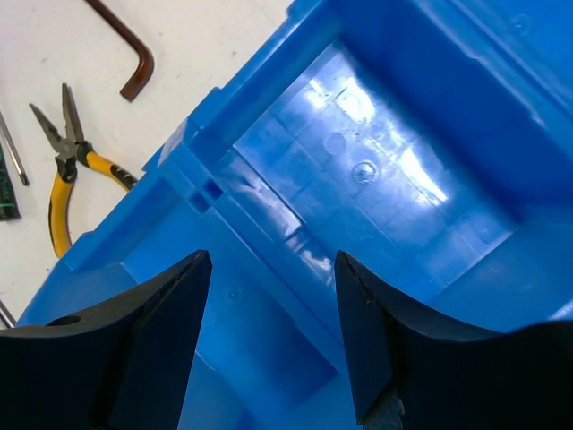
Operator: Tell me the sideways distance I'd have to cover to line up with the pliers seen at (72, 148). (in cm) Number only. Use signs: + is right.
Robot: -19.1
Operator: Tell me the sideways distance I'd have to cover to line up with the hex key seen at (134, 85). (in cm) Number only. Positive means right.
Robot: -12.9
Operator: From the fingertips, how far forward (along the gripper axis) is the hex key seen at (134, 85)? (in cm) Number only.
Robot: 20.3
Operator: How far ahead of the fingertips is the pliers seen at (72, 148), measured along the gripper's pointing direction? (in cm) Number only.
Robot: 17.0
